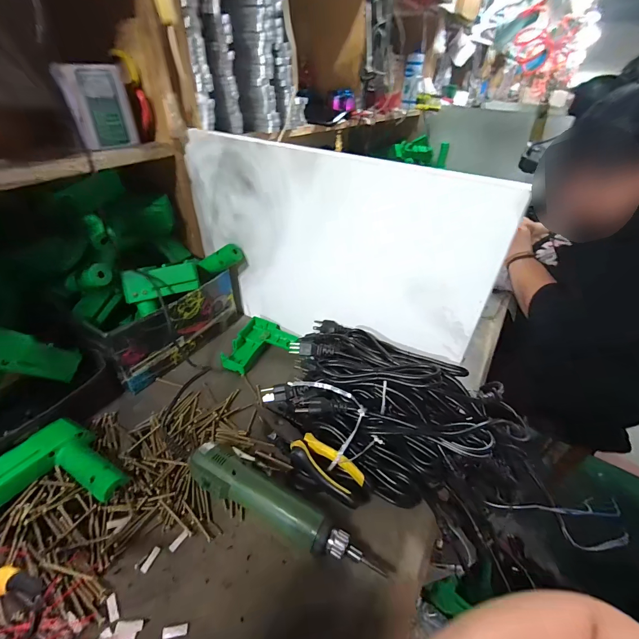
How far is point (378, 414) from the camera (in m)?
0.389
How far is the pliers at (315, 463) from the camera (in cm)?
41.7
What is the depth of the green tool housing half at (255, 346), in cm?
59.0
